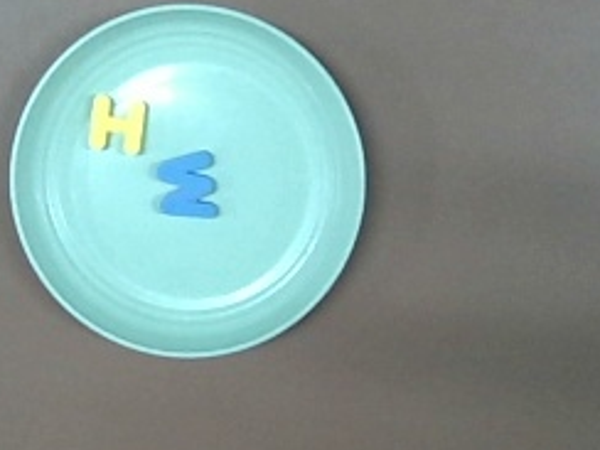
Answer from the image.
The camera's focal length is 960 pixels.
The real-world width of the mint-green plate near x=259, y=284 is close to 20 cm.
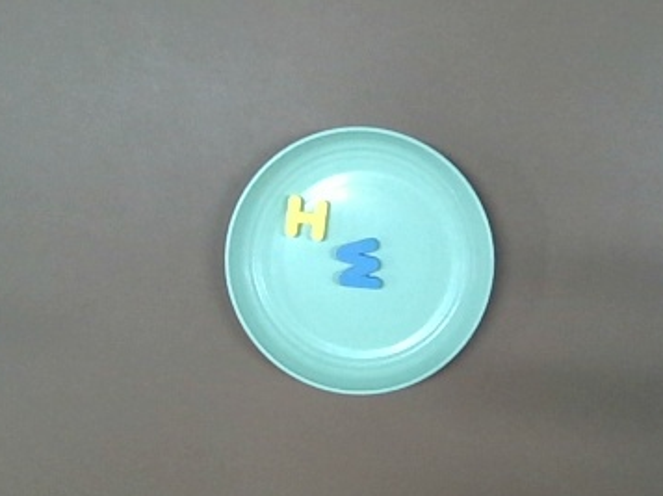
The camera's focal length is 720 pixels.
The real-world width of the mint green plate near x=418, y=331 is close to 20 cm.
